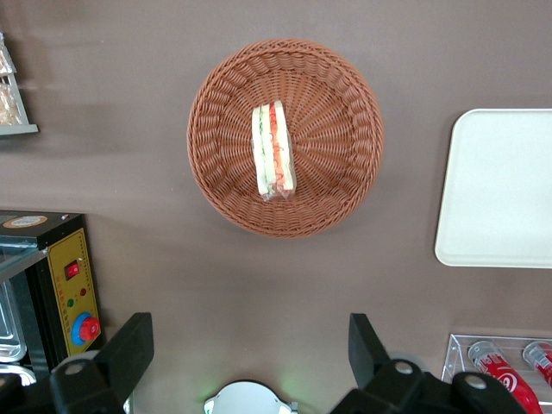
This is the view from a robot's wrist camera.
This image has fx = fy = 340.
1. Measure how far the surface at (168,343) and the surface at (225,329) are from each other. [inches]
about 5.1in
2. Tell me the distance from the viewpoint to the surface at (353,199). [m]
about 0.520m
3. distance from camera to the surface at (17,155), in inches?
about 23.3in
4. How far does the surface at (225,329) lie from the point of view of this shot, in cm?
about 67.3cm
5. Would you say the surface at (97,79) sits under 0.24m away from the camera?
nope
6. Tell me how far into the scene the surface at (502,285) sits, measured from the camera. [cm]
about 60.1cm
